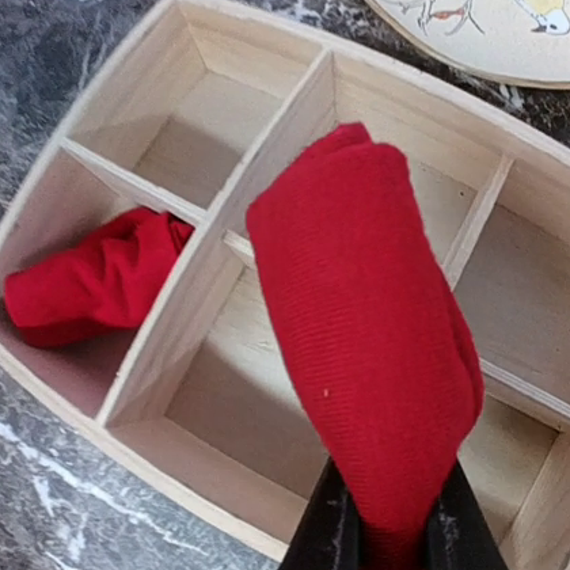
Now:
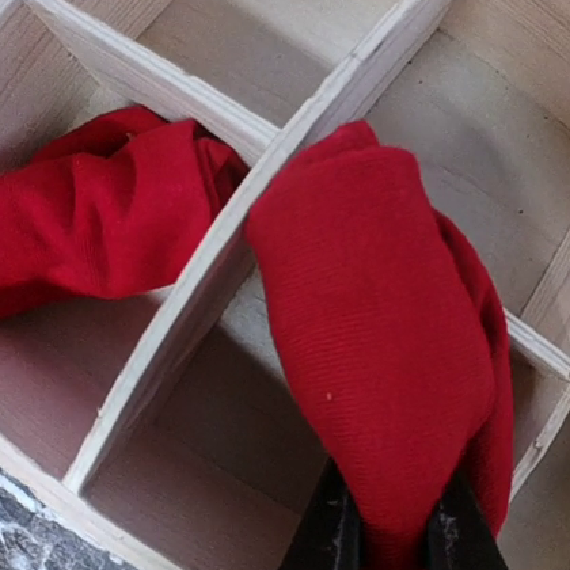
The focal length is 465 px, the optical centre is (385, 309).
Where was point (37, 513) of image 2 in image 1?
[78, 488]
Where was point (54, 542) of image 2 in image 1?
[89, 510]
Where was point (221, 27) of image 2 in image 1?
[192, 146]
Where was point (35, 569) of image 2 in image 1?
[74, 536]
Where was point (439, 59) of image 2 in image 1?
hidden
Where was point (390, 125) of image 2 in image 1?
hidden
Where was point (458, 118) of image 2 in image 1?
hidden
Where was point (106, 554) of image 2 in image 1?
[128, 518]
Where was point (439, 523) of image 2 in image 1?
on the gripper
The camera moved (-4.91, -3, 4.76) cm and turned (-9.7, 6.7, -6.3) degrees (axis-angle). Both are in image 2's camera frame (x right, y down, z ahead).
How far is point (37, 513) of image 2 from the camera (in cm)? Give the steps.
Same point in image 1: (78, 488)
Lens distortion: too large to triangulate
Depth by eye ≈ 11.2 cm
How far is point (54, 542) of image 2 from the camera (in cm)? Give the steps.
Same point in image 1: (89, 510)
Lens distortion: too large to triangulate
Depth by eye ≈ 11.3 cm
